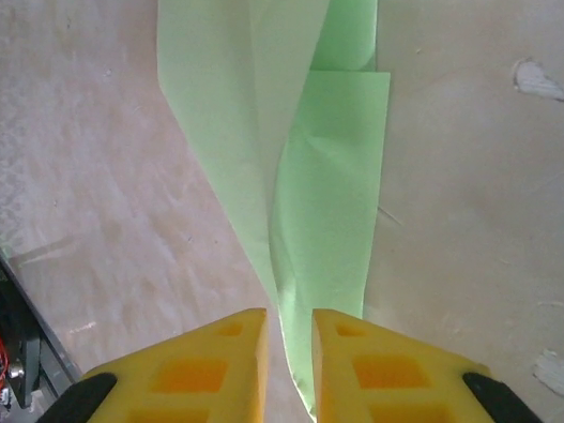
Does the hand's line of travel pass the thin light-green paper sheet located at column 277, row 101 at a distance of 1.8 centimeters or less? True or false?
false

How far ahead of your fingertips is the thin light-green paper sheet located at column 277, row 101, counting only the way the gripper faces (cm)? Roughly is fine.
approx. 5 centimeters

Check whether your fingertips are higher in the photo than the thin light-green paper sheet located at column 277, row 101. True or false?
false

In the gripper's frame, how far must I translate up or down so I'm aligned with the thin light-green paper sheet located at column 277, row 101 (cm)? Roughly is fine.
4 centimeters up

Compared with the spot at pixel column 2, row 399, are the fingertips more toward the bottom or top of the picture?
top

